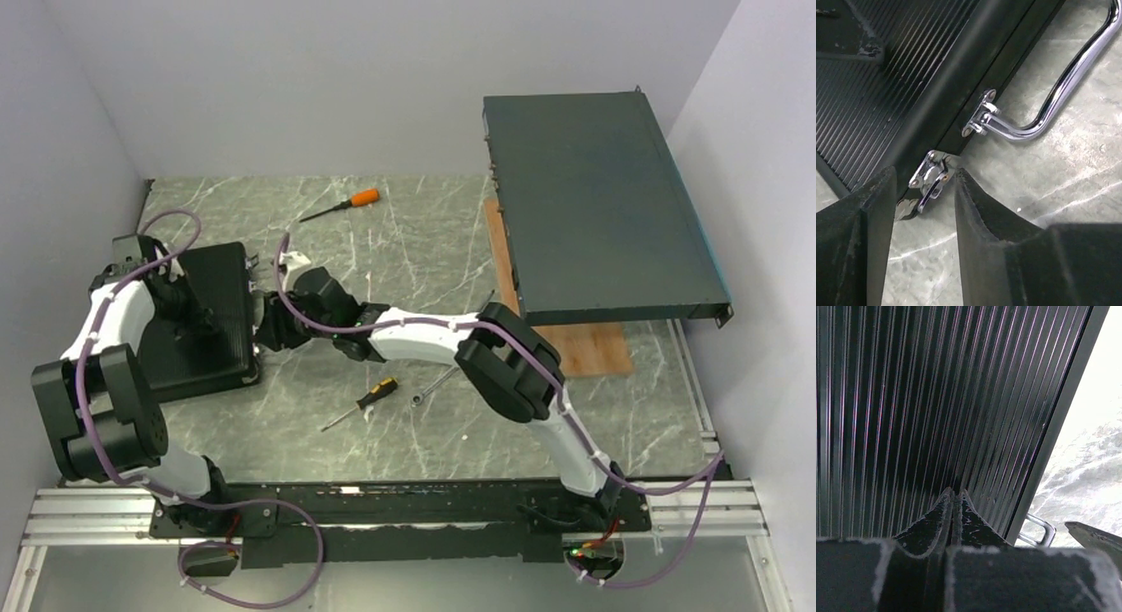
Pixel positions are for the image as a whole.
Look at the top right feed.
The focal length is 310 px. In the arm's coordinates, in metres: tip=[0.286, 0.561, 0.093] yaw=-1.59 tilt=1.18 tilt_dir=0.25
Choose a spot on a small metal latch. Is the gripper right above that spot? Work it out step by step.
Small metal latch: at (931, 175)
Where the gripper would land: (987, 184)
Offset right in the picture ~ -0.023 m
Offset up in the picture ~ 0.004 m
Picture right, in the arm's axes = (cos(yaw), sin(yaw)) = (cos(-1.59), sin(-1.59)) = (-0.019, -1.000)
Picture up, in the arm's axes = (-sin(yaw), cos(yaw)) = (1.000, -0.019)
Move = offset right * picture right + offset up * picture up = -0.023 * (-0.019, -1.000) + 0.004 * (1.000, -0.019) = (0.004, 0.023) m
Target = tip + move = (0.286, 0.561) + (0.004, 0.023) = (0.290, 0.584) m
Length of the move = sqrt(0.004**2 + 0.023**2) = 0.023 m
Lined up (within 0.02 m)? 0.023 >= 0.02, so no
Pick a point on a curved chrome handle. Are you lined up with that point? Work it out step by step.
Curved chrome handle: at (1068, 74)
Where the gripper would land: (987, 184)
Offset right in the picture ~ 0.060 m
Offset up in the picture ~ 0.064 m
Picture right, in the arm's axes = (cos(yaw), sin(yaw)) = (cos(-1.59), sin(-1.59)) = (-0.019, -1.000)
Picture up, in the arm's axes = (-sin(yaw), cos(yaw)) = (1.000, -0.019)
Move = offset right * picture right + offset up * picture up = 0.060 * (-0.019, -1.000) + 0.064 * (1.000, -0.019) = (0.063, -0.061) m
Target = tip + move = (0.286, 0.561) + (0.063, -0.061) = (0.349, 0.500) m
Length of the move = sqrt(0.063**2 + (-0.061)**2) = 0.088 m
Lined up (within 0.02 m)? 0.088 >= 0.02, so no
